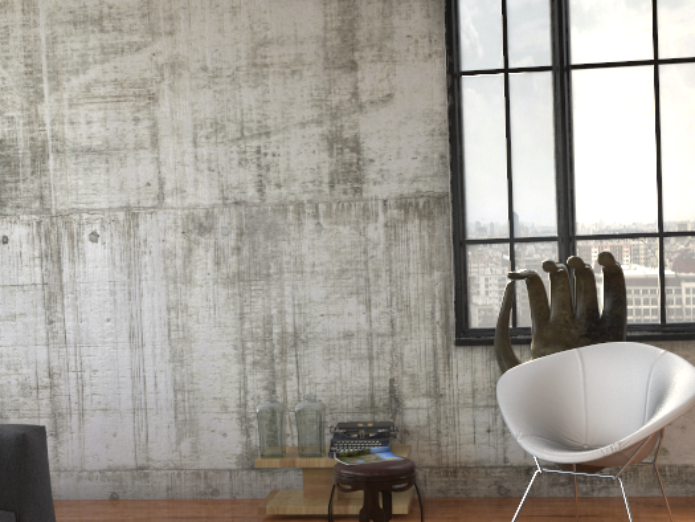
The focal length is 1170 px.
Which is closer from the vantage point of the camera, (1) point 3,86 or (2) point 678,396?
(2) point 678,396

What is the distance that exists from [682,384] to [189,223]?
3.29 meters

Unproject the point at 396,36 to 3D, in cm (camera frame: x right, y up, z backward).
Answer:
(30, 137, -723)

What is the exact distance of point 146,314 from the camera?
7.44 meters

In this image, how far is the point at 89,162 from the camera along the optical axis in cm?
747

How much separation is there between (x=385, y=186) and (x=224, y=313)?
4.24 feet

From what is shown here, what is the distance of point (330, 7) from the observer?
7.27m

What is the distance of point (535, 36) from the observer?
723cm

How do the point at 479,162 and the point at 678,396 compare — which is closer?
the point at 678,396

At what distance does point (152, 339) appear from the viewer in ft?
24.4

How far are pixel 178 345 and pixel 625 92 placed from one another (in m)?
3.17

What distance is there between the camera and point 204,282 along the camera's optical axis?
24.3 feet

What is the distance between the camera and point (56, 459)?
7.53 m

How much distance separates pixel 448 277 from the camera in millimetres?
7215

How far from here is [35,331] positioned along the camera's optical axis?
7.54 metres

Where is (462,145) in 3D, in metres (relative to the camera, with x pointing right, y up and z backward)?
(0.71, 0.71, -7.29)

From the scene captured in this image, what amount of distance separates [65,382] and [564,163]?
344 centimetres

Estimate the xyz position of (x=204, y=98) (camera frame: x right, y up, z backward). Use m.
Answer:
(-0.90, 1.02, -7.38)

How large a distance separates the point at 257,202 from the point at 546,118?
1849 millimetres

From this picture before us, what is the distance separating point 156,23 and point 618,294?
10.8 feet
